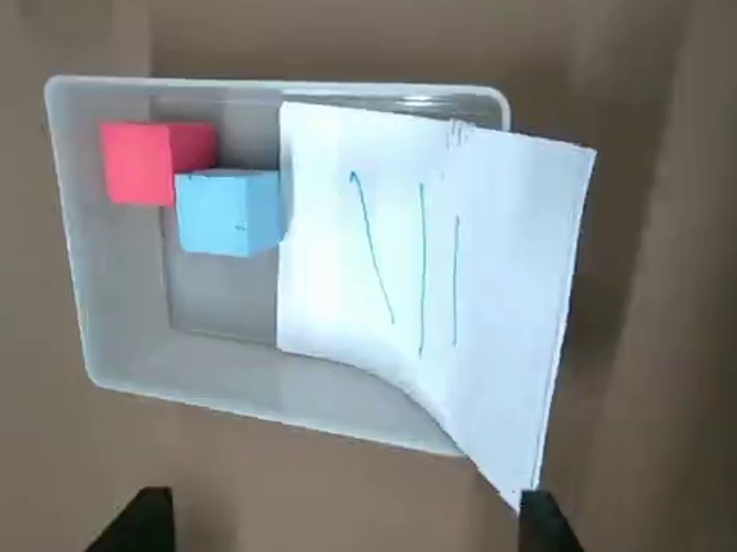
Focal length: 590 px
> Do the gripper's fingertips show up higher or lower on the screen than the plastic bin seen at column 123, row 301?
lower
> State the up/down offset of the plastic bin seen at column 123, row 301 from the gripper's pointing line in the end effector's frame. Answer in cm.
up 1.2 centimetres
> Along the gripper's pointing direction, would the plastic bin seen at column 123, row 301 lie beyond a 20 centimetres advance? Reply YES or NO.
YES
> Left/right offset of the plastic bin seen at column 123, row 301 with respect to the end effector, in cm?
left 21.8 centimetres
